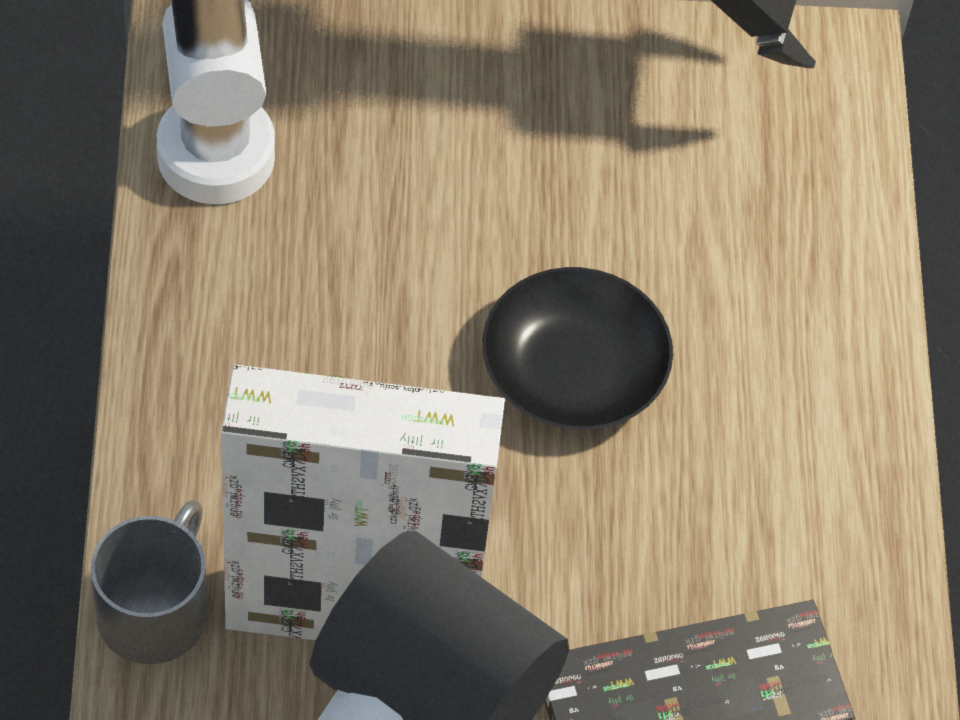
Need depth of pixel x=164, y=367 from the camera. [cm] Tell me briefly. Roughly 238 cm from the viewpoint.
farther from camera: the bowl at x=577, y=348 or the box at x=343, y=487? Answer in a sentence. The bowl sits farther back.
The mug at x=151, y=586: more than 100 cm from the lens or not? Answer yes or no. Yes
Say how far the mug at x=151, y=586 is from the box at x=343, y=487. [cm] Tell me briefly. ~28 cm
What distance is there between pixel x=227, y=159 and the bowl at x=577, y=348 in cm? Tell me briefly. Estimated: 33 cm.
